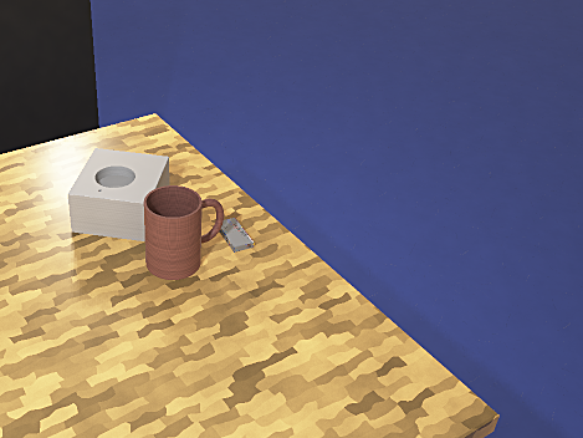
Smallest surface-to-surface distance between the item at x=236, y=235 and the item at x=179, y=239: 2.5 centimeters
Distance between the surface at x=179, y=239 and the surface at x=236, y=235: 12.1 centimeters
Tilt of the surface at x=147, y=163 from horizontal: 0 degrees
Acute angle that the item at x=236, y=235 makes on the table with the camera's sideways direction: 61 degrees
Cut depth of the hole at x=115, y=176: 1.5 centimeters
